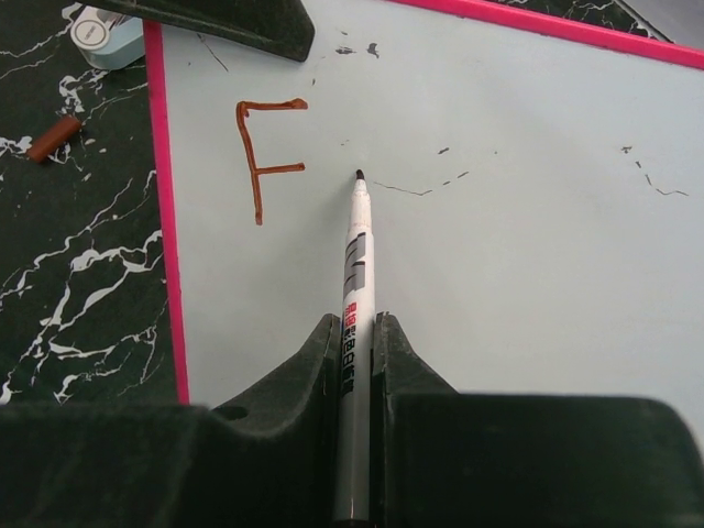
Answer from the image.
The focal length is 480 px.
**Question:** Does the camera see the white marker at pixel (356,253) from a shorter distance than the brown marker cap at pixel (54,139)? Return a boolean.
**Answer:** True

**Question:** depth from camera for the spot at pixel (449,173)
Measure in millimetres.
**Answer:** 199 mm from the camera.

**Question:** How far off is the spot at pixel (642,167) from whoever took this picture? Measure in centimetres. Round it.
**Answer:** Roughly 19 cm from the viewpoint.

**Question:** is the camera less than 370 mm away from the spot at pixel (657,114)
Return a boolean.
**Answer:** True

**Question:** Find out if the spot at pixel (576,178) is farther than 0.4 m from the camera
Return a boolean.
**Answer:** False

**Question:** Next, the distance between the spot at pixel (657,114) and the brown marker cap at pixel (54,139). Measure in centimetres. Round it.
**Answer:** The distance is about 39 cm.

